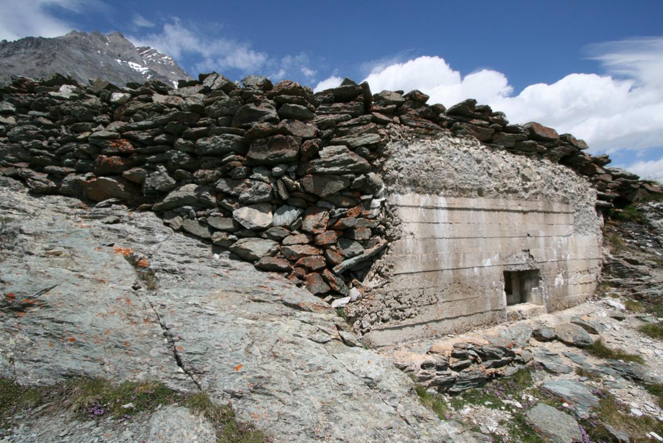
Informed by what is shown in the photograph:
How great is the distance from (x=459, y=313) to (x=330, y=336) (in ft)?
9.27

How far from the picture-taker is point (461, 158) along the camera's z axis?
22.9 ft

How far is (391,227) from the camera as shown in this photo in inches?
233

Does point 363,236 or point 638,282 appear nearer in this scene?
point 363,236

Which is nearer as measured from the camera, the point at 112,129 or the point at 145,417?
the point at 145,417

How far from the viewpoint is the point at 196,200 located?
5699 millimetres

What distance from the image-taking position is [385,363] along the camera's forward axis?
15.9ft

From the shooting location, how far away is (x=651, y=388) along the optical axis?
5.65 metres

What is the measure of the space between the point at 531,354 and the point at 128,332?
6.48 metres

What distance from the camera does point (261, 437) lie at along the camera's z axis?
3332 millimetres

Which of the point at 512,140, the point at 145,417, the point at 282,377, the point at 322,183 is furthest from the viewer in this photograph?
the point at 512,140

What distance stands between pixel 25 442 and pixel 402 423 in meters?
3.59

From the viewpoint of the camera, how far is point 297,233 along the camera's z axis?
5.57 metres

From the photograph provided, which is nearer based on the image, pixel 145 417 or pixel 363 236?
pixel 145 417

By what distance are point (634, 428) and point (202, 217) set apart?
22.9ft

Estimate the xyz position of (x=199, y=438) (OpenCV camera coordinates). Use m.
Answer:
(-1.21, 1.99, 3.17)

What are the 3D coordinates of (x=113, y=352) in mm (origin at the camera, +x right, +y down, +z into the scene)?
(-2309, 1387, 3660)

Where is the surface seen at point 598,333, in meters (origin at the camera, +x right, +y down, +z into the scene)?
(5.71, 2.40, 7.38)

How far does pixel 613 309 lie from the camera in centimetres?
867

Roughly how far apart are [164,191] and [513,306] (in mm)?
7518

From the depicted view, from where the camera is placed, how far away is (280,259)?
5.37m

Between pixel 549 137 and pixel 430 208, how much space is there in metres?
4.27

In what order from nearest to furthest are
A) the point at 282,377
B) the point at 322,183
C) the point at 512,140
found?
the point at 282,377 → the point at 322,183 → the point at 512,140
